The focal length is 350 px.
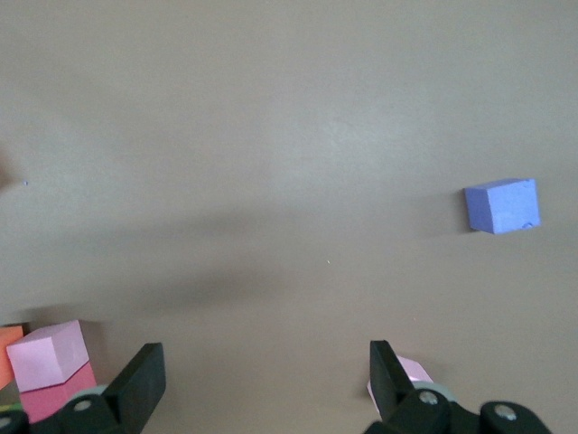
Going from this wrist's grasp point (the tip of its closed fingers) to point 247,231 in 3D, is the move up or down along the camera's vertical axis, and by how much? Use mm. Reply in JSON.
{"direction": "up", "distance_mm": 41}

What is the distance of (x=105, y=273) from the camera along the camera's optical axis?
0.493 meters

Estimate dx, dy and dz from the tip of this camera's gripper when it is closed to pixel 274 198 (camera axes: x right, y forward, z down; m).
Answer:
(-0.013, 0.322, -0.087)

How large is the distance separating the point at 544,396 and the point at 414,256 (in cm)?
30.0

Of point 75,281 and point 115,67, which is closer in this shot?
point 115,67

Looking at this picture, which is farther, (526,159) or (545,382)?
(545,382)

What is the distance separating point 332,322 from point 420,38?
41.1 cm

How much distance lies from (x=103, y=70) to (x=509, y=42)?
1.802 feet

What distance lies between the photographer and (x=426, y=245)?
49.7cm

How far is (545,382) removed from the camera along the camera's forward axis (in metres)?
0.523

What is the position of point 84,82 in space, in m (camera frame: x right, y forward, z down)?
(-0.278, 0.465, -0.182)

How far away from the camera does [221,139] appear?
1.562 feet

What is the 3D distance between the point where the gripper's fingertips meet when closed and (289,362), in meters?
0.380

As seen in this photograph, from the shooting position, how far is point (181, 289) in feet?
1.633

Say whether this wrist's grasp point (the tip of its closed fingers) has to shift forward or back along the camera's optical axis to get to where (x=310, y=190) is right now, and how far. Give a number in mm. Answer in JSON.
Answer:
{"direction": "forward", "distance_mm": 322}

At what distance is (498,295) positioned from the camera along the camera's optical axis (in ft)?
1.663

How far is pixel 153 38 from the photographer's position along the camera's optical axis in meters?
0.461

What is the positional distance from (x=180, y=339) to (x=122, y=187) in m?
0.231

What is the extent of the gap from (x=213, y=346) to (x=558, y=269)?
0.515m

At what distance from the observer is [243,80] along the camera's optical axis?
0.468 m

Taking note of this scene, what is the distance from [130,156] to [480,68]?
49.3 centimetres

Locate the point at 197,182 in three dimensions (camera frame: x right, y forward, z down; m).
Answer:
(-0.129, 0.482, -0.050)

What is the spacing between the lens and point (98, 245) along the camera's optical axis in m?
0.489

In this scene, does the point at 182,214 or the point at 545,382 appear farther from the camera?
the point at 545,382

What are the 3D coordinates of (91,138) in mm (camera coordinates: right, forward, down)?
(-272, 473, -109)
